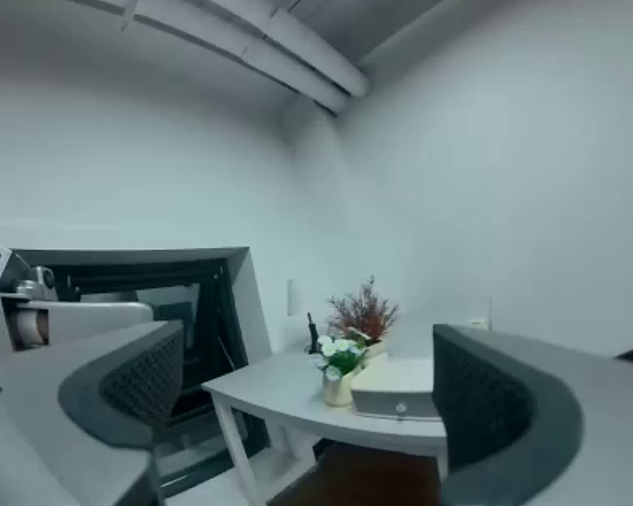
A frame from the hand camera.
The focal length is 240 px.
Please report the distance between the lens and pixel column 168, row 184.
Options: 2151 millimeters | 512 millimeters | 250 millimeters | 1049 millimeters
1049 millimeters
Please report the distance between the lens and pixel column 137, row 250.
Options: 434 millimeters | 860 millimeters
860 millimeters
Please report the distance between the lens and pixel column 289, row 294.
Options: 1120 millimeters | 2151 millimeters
1120 millimeters
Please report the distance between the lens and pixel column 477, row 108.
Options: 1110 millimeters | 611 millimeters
1110 millimeters
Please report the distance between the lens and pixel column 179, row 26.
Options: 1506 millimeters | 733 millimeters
733 millimeters
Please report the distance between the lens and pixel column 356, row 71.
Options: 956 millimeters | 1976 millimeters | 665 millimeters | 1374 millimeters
1374 millimeters
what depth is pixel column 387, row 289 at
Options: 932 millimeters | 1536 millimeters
1536 millimeters
